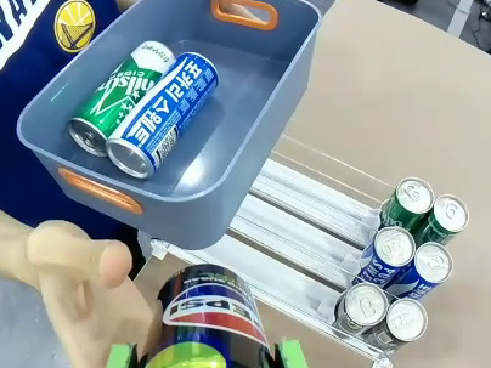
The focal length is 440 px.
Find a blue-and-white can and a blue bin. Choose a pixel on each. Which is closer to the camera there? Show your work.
Blue-and-white can: pixel (389, 254), depth ≈ 48.7 cm
Blue bin: pixel (186, 205), depth ≈ 33.2 cm
Comparison: 33.2 < 48.7
Answer: blue bin
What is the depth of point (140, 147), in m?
0.40
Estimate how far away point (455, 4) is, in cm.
214.3
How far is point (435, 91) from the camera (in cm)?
74.8
